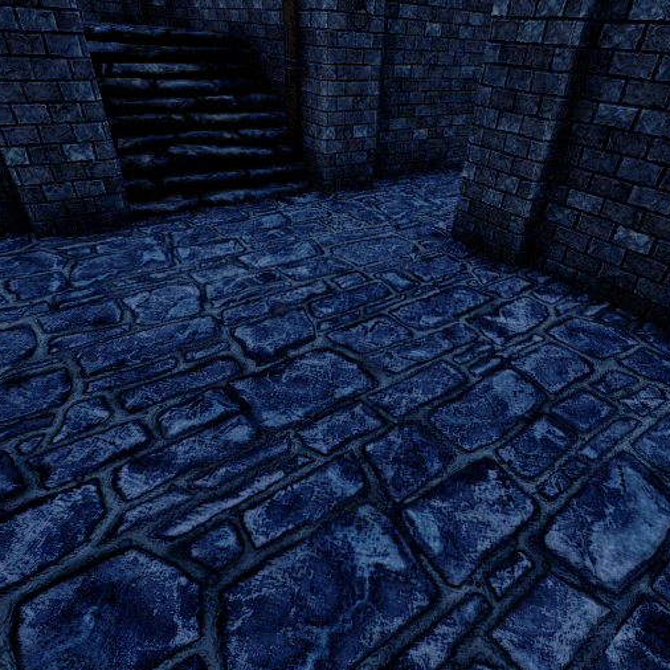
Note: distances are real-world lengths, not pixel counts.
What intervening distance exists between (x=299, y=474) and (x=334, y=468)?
20 centimetres

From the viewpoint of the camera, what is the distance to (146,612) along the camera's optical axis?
186 centimetres

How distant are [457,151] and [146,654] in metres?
8.61

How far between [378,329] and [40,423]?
7.93 ft

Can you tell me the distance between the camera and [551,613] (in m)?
1.81

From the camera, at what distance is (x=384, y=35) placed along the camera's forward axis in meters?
6.20

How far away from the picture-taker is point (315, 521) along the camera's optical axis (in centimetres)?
219

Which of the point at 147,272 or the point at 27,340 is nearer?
the point at 27,340

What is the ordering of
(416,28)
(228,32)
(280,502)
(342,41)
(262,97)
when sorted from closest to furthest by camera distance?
(280,502) < (342,41) < (416,28) < (262,97) < (228,32)

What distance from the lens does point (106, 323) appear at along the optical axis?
3.62m

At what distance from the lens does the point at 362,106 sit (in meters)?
6.24

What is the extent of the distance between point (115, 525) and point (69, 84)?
14.4 ft

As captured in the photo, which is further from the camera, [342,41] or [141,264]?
[342,41]

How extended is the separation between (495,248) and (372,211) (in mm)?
1971

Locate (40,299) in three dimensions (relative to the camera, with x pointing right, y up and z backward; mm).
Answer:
(-2541, 304, -3906)

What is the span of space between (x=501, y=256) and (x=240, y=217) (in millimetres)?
3324

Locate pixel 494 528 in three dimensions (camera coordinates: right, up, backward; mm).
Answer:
(838, -1010, -2138)

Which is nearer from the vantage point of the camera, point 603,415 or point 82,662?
point 82,662

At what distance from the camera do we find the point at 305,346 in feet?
11.2

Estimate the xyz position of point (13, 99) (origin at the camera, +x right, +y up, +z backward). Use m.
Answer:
(-3.02, 2.23, -4.29)

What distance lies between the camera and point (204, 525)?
2.18m

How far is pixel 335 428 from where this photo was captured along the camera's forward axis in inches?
106

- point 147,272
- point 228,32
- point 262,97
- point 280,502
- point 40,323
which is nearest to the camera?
point 280,502
